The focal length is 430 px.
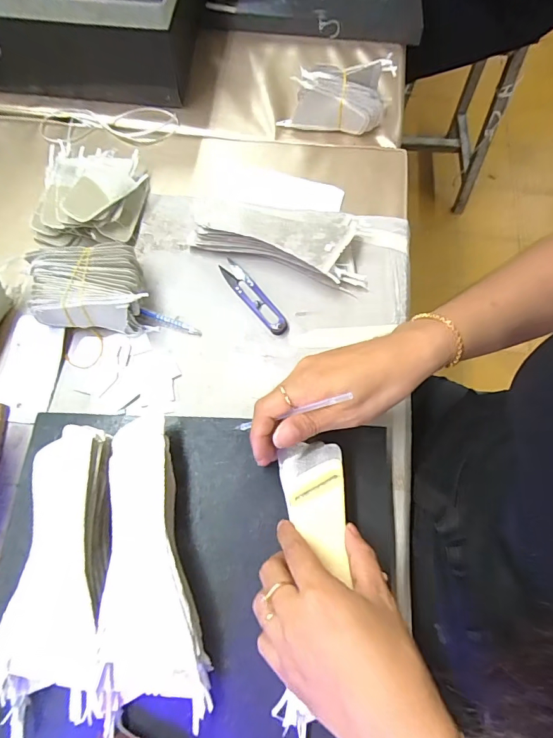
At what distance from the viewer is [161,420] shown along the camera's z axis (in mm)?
338

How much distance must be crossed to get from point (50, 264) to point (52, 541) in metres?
0.234

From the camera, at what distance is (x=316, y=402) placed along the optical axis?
0.290 m

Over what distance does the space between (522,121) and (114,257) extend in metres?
1.695

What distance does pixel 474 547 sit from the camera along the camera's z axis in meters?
0.327

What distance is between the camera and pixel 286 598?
26.1 cm

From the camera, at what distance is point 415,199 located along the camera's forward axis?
1.395 meters

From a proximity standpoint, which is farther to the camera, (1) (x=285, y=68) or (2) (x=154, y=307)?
(1) (x=285, y=68)

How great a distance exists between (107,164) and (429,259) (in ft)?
3.799

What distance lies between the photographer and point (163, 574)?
0.979ft

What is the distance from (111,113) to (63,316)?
1.002 ft

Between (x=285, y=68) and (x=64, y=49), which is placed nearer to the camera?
(x=64, y=49)

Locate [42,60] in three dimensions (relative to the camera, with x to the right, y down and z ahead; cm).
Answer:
(-26.8, -35.3, 49.1)

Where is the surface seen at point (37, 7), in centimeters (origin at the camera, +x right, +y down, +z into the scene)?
(-24.5, -37.0, 43.9)

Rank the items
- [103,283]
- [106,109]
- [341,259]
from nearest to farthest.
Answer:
[103,283]
[341,259]
[106,109]

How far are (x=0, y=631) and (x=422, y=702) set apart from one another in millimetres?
274

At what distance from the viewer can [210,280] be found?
17.71 inches

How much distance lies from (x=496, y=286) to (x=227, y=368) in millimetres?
242

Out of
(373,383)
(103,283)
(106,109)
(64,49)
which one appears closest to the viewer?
(373,383)

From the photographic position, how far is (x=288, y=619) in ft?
0.837

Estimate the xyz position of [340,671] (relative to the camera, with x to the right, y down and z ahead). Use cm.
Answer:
(3.3, 15.8, 22.5)

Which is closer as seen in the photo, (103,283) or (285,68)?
(103,283)

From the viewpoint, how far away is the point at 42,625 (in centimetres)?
28.8
